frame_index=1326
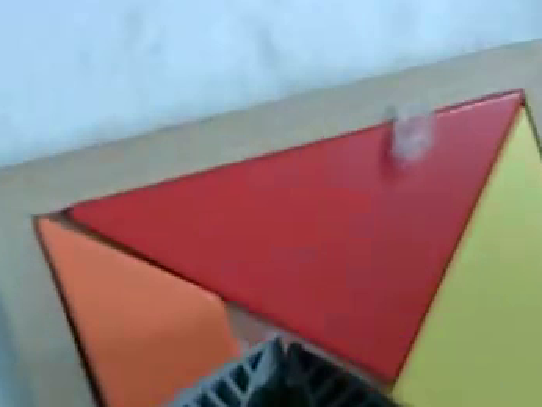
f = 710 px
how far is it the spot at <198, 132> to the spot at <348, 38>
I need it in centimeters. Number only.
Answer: 4.0
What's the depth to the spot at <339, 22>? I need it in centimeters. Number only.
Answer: 15.0
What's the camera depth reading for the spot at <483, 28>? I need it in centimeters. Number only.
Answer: 15.6
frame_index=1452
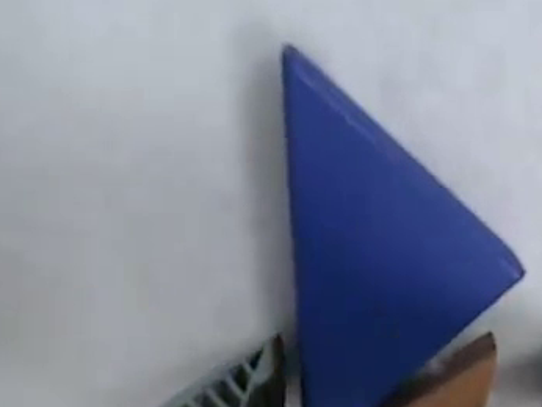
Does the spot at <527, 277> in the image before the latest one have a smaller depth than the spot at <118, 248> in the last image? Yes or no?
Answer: no
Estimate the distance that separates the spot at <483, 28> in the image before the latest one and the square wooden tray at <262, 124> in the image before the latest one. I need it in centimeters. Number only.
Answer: 5.7
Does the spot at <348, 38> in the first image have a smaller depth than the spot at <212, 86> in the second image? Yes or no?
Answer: no
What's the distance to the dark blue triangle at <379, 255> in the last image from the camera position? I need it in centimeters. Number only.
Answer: 9.5
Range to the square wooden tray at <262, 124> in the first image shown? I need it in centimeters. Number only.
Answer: 13.7
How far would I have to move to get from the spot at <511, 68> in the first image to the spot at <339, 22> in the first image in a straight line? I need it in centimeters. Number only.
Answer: 3.8
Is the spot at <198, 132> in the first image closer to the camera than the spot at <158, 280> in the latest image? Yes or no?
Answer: no
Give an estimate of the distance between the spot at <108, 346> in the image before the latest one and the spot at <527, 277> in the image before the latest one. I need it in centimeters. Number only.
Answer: 8.3
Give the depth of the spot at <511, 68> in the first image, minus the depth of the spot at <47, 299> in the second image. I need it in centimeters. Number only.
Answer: 3.6
